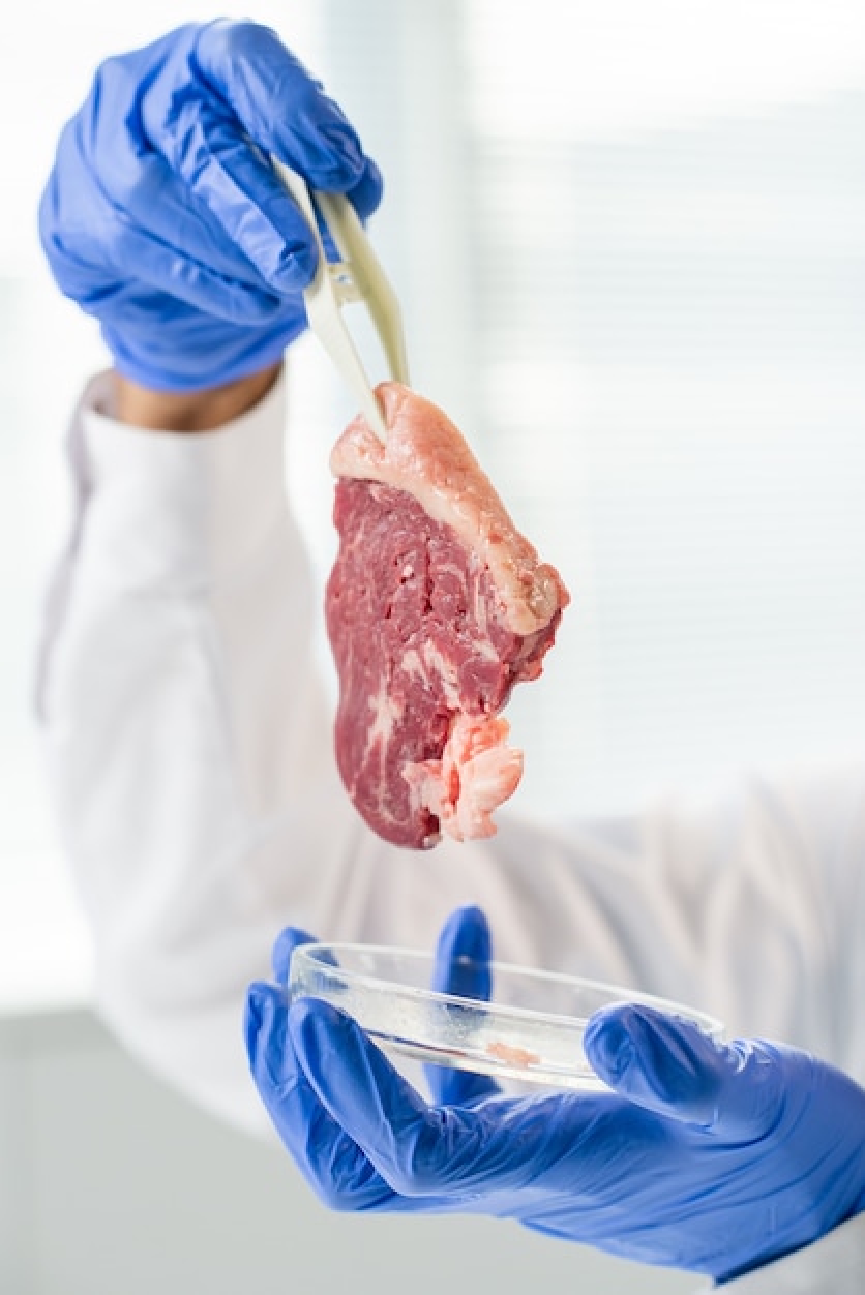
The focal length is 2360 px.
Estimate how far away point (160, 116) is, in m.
0.65
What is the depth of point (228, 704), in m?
0.86
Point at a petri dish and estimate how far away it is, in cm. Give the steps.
Position in the image: (470, 1027)
Opposite edges: (288, 981), (719, 1035)
Apparent size = √((719 − 288)² + (1035 − 981)²) = 434 px
Real size ≈ 10.2 cm
Depth = focal length × real size ÷ apparent size = 2360 × 10.2 ÷ 434 = 55.5 cm
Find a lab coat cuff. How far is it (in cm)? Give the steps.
Position in the image: (176, 493)
Opposite edges: (79, 503), (284, 480)
Apparent size = √((284 − 79)² + (503 − 480)²) = 206 px
Real size ≈ 7.3 cm
Depth = focal length × real size ÷ apparent size = 2360 × 7.3 ÷ 206 = 83.6 cm
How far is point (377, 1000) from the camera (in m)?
0.56
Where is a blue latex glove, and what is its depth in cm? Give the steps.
Position in the image: (197, 203)
Opposite edges: (152, 385), (239, 25)
Apparent size = √((239 − 152)² + (385 − 25)²) = 370 px
Real size ≈ 10.4 cm
Depth = focal length × real size ÷ apparent size = 2360 × 10.4 ÷ 370 = 66.3 cm
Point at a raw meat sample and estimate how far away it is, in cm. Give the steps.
Position in the image: (427, 627)
Opposite edges: (419, 396), (435, 842)
Apparent size = √((435 − 419)² + (842 − 396)²) = 446 px
Real size ≈ 11.3 cm
Depth = focal length × real size ÷ apparent size = 2360 × 11.3 ÷ 446 = 59.8 cm
